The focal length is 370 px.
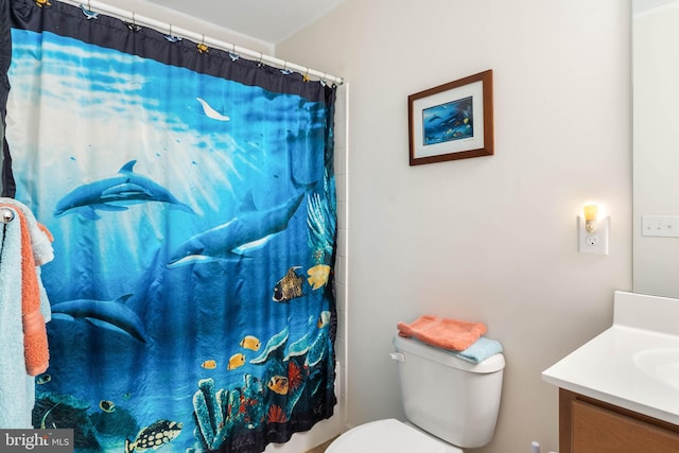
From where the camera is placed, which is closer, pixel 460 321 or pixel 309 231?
pixel 460 321

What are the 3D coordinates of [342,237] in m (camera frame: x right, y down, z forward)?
(0.01, 0.06, 2.06)

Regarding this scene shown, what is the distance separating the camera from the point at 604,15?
116 centimetres

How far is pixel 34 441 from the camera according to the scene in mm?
1121

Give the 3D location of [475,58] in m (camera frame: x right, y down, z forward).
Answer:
(0.54, -0.66, 1.47)

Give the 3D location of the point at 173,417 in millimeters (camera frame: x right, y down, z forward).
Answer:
(-679, 781, 1529)

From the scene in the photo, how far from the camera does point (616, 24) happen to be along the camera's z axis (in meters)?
1.14

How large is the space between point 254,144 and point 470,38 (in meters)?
1.03

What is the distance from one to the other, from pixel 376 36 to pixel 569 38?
0.91 meters

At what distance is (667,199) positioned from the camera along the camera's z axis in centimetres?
105

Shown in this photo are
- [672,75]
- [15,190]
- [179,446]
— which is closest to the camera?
[672,75]

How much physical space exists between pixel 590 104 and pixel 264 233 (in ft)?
4.48

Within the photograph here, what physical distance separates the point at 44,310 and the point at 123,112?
75cm

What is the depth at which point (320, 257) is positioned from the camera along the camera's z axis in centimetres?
199

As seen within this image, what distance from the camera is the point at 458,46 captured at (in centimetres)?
152

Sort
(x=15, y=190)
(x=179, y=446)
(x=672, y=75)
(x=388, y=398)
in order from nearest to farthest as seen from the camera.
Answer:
(x=672, y=75), (x=15, y=190), (x=179, y=446), (x=388, y=398)

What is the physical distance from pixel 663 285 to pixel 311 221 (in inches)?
55.2

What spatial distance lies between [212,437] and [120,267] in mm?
831

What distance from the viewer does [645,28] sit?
1079 mm

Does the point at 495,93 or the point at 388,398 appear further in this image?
the point at 388,398

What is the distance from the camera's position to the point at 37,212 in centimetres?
127

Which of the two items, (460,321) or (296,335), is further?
(296,335)

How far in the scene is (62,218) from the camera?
131 cm
